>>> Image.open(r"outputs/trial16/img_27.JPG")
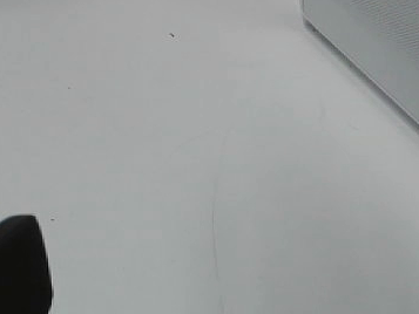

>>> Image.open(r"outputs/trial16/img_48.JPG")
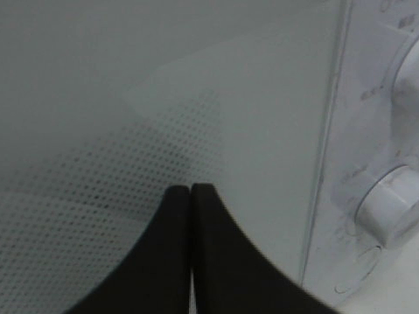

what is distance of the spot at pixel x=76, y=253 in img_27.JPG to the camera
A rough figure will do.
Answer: The camera is 41 centimetres from the spot at pixel x=76, y=253 in img_27.JPG.
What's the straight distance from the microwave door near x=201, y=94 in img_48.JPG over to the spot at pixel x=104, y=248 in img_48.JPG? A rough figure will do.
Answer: My estimate is 5 centimetres.
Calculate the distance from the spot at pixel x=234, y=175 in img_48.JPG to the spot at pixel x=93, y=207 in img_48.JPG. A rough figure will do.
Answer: Just about 5 centimetres.
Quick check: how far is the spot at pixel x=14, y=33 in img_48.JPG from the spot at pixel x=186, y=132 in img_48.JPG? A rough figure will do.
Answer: Roughly 5 centimetres in a straight line.
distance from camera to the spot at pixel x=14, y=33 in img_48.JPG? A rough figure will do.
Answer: I'd estimate 8 centimetres.
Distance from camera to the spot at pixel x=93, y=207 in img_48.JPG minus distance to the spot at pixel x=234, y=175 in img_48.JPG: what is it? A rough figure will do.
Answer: That's about -3 centimetres.
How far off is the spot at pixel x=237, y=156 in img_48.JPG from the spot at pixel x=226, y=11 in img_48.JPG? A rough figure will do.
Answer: It comes to 5 centimetres.
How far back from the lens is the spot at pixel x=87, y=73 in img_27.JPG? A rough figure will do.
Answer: Approximately 52 centimetres.
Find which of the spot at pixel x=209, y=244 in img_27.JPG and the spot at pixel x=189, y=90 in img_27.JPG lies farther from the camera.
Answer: The spot at pixel x=189, y=90 in img_27.JPG is the farther one.
